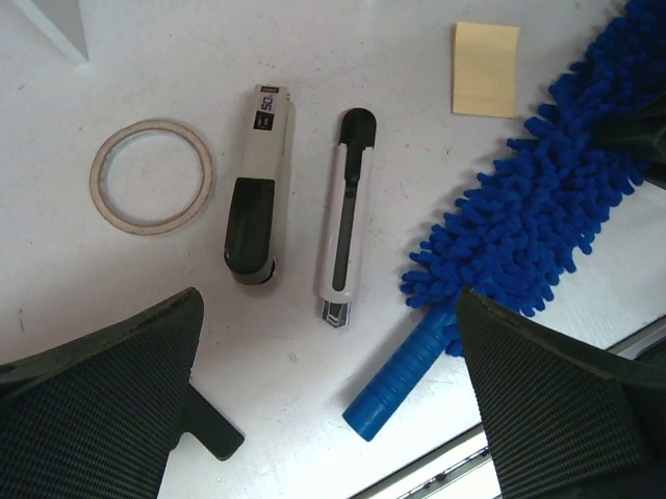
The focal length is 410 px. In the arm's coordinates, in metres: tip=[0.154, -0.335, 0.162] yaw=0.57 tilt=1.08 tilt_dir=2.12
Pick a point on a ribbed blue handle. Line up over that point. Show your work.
Ribbed blue handle: pixel (370, 410)
Spot straight below the gripper: (323, 314)
Error right in the image ≈ 0.031 m
Error up in the image ≈ -0.061 m
Image right, in the arm's axes = (cos(yaw), sin(yaw)) = (cos(0.57), sin(0.57)) = (0.842, 0.540)
Image up, in the arm's axes = (-sin(yaw), cos(yaw)) = (-0.540, 0.842)
Move = error right × image right + error up × image up = 0.031 × (0.842, 0.540) + (-0.061) × (-0.540, 0.842) = (0.059, -0.035) m
New position = tip + move = (0.154, -0.335) + (0.059, -0.035) = (0.213, -0.370) m
Length of the move = √(0.059² + (-0.035)²) = 0.069 m
Lined up to begin with (within 0.02 m)? 0.069 ≥ 0.02, so no
